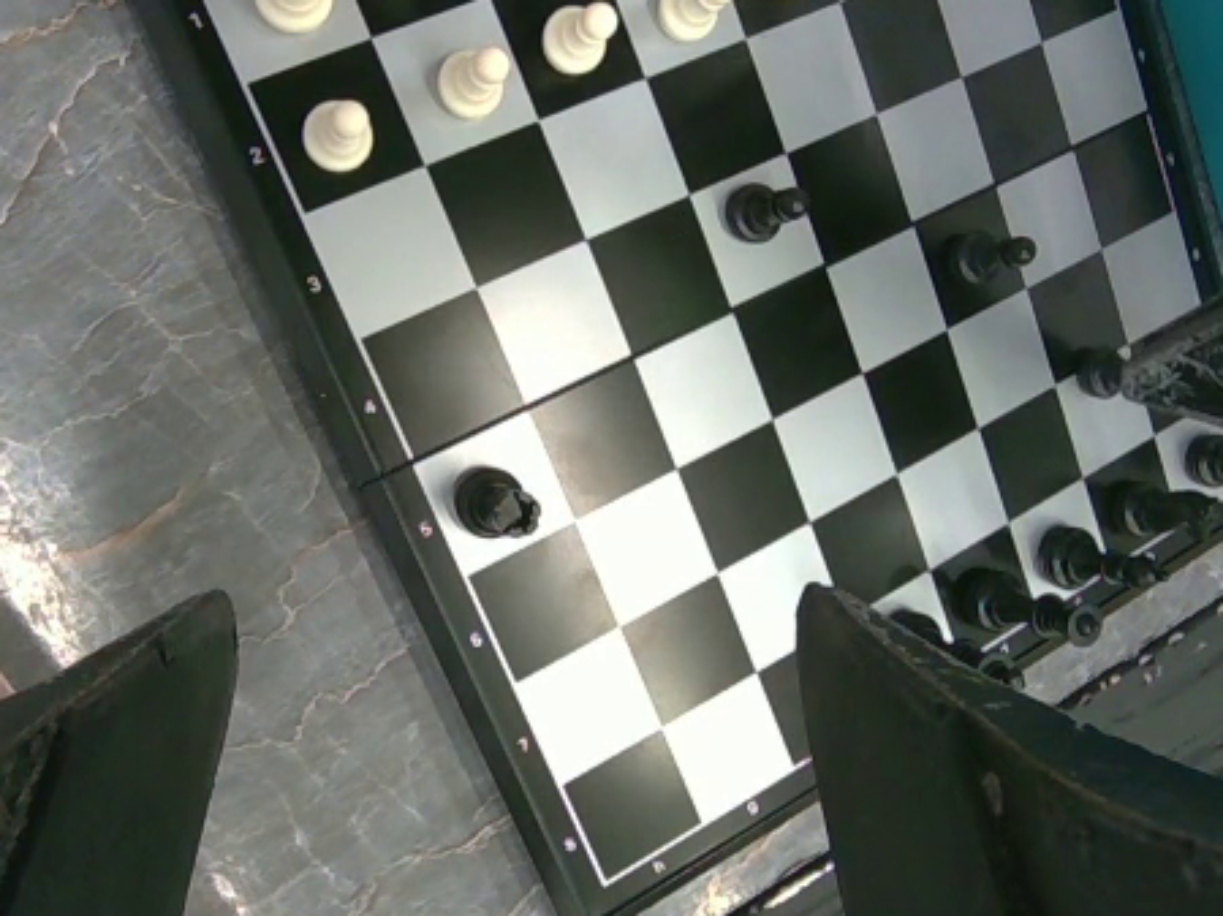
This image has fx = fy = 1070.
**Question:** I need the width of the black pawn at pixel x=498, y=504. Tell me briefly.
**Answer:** 0.020 meters wide.

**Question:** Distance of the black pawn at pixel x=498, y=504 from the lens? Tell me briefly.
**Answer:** 0.261 meters.

